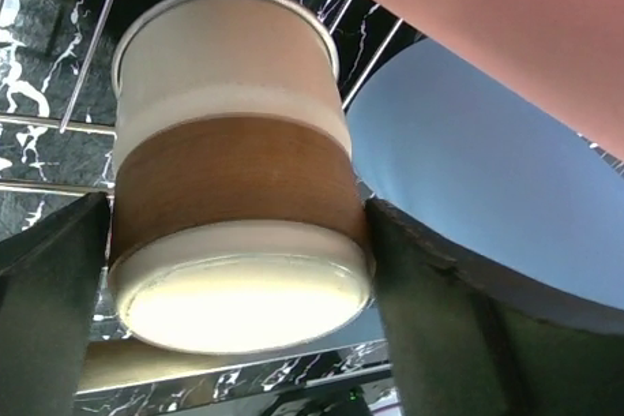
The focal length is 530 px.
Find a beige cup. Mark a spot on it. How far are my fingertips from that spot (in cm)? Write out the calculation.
Where the fingertips would meet: pixel (236, 209), depth ~ 14.9 cm
Beige cup: pixel (228, 162), depth ~ 11.7 cm
Forward = object depth - fingertip depth = 11.7 - 14.9 = -3.2 cm
Right of the fingertips ~ -0.1 cm
Down from the fingertips ~ -1.4 cm
Distance = sqrt(forward**2 + right**2 + down**2) = sqrt((-3.2)**2 + (-0.1)**2 + (-1.4)**2) = 3.5 cm
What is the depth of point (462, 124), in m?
0.205
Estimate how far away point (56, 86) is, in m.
0.207
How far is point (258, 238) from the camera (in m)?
0.107
